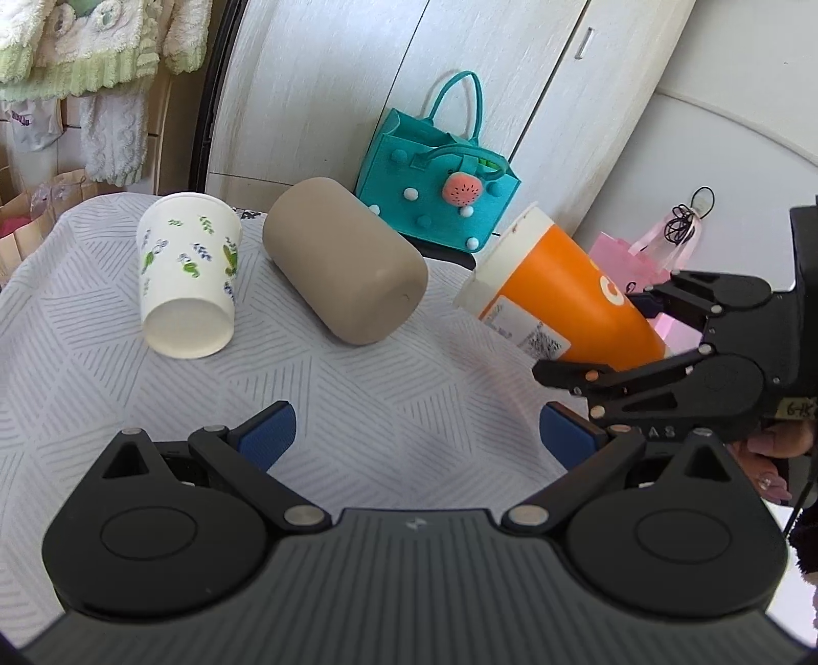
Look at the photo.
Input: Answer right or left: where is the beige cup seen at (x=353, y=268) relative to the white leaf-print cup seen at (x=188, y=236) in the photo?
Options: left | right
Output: right
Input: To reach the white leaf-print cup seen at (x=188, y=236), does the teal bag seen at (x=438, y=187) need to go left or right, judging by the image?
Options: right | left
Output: left
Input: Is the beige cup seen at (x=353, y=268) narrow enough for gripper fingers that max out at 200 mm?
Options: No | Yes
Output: Yes
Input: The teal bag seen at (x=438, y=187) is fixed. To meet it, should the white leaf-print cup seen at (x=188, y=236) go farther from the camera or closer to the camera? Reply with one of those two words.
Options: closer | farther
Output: farther
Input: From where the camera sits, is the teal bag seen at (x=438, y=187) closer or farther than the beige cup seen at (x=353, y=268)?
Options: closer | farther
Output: farther
